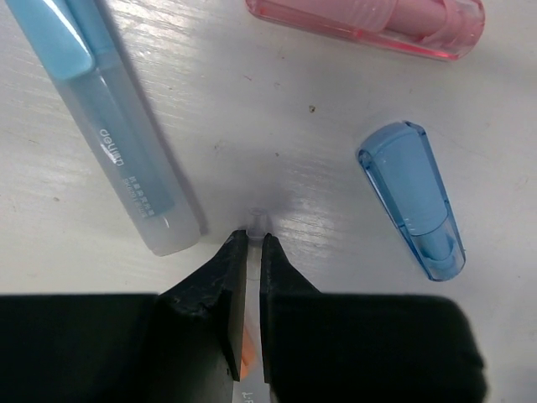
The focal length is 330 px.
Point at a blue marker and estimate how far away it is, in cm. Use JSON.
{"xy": [65, 31], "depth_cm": 9.9}
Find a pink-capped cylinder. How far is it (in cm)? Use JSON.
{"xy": [442, 29], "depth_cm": 11.4}
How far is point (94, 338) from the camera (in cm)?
3.1
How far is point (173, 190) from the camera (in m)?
0.13
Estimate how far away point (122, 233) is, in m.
0.14
